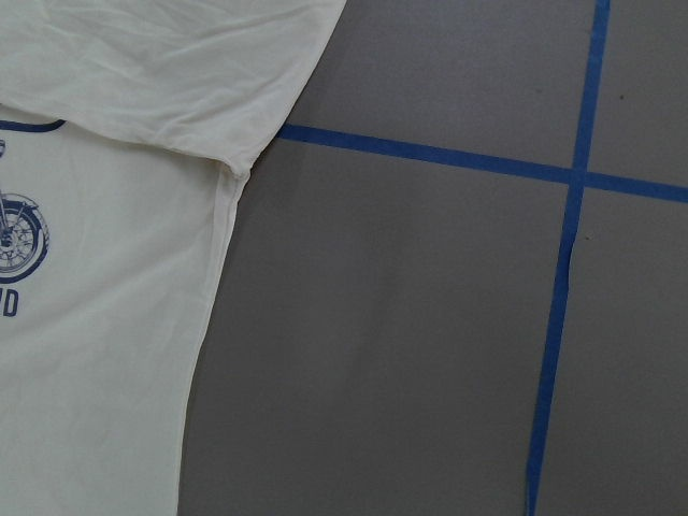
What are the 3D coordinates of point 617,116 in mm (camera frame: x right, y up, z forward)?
(178, 92, 325)

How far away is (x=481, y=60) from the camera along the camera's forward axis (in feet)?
1.058

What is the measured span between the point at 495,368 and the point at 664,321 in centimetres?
11.6

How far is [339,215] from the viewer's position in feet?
1.043

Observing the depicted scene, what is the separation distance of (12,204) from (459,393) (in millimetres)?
305

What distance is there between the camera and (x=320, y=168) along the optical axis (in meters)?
0.318

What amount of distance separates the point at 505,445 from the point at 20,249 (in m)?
0.330

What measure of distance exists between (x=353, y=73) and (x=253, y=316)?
0.168m

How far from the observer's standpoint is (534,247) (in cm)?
32.2

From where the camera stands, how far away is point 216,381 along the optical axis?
1.027ft

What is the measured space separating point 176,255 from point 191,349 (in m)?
0.060

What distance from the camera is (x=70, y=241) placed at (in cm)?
30.9

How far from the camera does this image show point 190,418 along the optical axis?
12.28 inches

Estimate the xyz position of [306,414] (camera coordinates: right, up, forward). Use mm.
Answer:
(-24, -100, 315)

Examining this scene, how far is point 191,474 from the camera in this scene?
311 millimetres

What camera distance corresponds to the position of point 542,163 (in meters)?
0.323

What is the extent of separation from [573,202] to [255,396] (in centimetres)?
23.9

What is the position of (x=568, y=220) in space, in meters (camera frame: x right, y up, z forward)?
(0.145, 0.023, 0.323)
